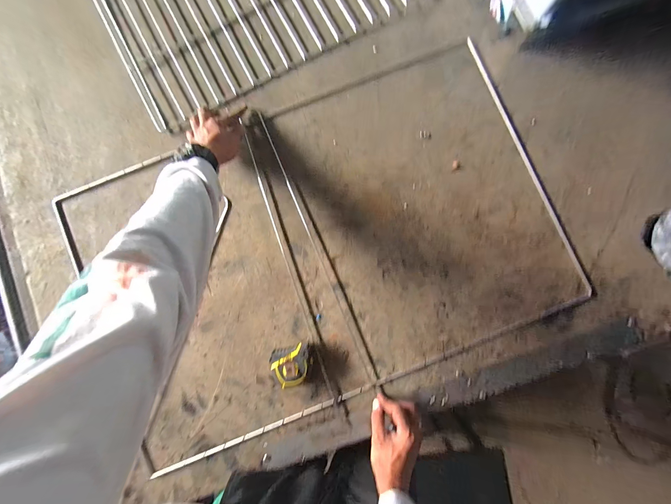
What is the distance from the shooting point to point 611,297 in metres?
0.53

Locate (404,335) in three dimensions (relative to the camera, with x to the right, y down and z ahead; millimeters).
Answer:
(129, 157, 532)

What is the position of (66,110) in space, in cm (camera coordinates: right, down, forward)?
(-55.1, -28.9, 58.4)

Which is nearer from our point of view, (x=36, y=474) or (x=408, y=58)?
(x=36, y=474)

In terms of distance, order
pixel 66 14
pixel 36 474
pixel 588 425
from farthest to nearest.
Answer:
pixel 588 425, pixel 66 14, pixel 36 474

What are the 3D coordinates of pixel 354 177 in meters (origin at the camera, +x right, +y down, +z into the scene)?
(0.037, -0.146, 0.557)

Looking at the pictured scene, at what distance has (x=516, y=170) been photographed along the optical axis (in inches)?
21.84

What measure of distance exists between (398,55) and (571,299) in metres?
0.58

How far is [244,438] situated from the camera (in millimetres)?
518

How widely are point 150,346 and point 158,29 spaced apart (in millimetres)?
695

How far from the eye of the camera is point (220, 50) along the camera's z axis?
1.925ft

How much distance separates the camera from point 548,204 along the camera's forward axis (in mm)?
543

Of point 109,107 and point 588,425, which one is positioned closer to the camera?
point 109,107

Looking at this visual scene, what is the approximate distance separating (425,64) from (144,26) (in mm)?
588

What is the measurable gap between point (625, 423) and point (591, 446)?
19.1 centimetres

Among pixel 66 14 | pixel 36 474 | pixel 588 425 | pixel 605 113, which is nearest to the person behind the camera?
pixel 36 474

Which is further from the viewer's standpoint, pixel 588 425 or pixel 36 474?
pixel 588 425

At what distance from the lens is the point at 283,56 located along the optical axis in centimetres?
58.3

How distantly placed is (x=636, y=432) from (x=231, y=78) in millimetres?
2066

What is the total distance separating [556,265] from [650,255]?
0.18m

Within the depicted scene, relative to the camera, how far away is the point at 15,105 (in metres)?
0.58

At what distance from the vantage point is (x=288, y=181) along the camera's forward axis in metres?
0.55

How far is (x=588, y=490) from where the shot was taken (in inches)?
48.73
